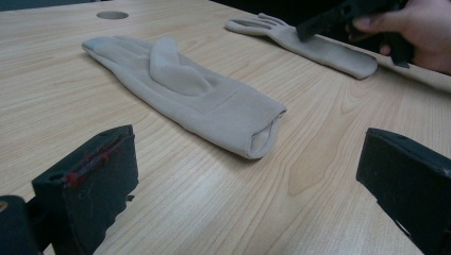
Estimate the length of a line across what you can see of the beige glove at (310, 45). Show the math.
Actual span: about 24.2 cm
Opposite edges: (236, 18), (375, 70)
Apparent span = sqrt((375 - 236)^2 + (70 - 18)^2) = 148 px
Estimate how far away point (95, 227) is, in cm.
6.5
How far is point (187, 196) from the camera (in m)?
0.142
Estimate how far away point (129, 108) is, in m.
0.201
